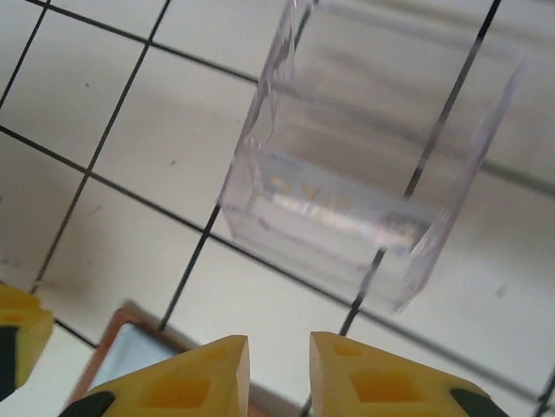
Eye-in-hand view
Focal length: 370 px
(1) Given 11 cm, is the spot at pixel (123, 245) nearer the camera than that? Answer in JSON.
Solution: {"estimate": false}
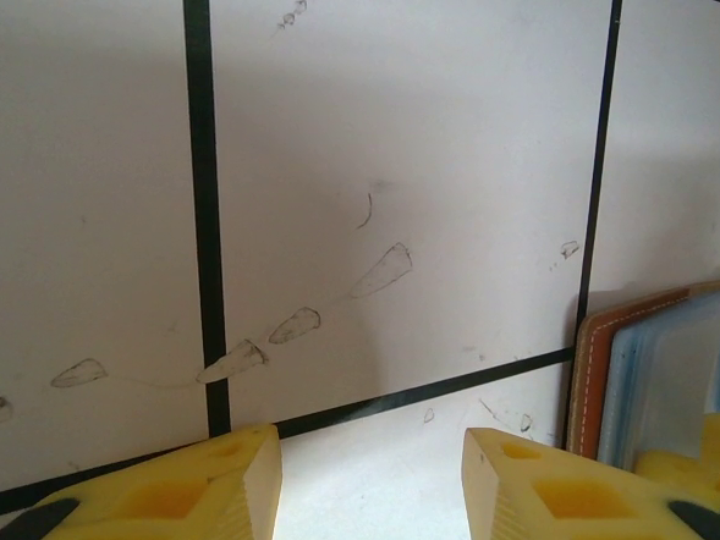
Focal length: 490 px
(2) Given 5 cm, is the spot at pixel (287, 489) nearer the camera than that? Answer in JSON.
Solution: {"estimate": false}
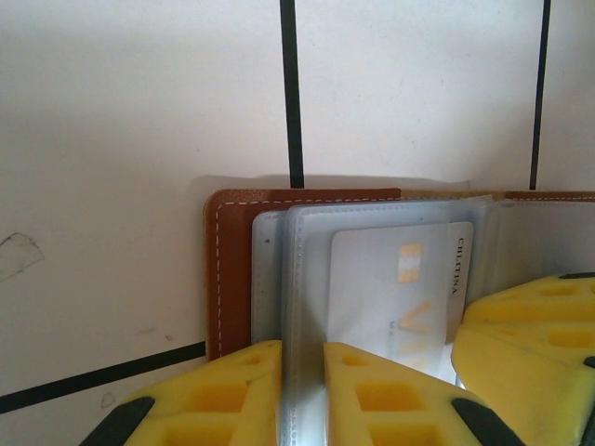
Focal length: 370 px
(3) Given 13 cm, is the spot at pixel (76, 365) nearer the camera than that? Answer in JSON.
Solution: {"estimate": true}
